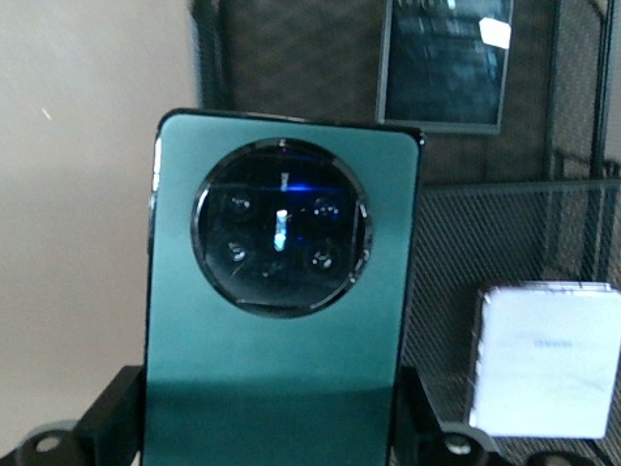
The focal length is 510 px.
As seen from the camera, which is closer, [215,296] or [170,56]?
[215,296]

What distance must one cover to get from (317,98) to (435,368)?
0.199m

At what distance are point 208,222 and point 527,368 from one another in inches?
8.29

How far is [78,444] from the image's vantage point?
11.4cm

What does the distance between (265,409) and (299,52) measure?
10.86 inches

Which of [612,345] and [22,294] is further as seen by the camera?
[22,294]

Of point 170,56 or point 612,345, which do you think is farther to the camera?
point 170,56

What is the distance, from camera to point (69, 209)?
37.2cm

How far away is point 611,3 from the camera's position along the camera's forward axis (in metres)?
0.294

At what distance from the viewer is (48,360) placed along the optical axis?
401 millimetres

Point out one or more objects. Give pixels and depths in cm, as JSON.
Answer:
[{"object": "dark green phone", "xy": [270, 333], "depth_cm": 13.6}]

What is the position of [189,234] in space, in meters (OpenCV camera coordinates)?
(-0.031, 0.000, 0.131)

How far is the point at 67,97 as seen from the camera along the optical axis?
1.151 ft

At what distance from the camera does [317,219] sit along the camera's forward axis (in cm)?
13.1

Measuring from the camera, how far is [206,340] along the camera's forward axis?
13.6cm

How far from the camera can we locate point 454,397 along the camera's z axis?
11.39 inches

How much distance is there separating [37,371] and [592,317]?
1.294ft

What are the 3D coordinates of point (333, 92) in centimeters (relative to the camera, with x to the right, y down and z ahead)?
(1.6, -10.2, 36.1)
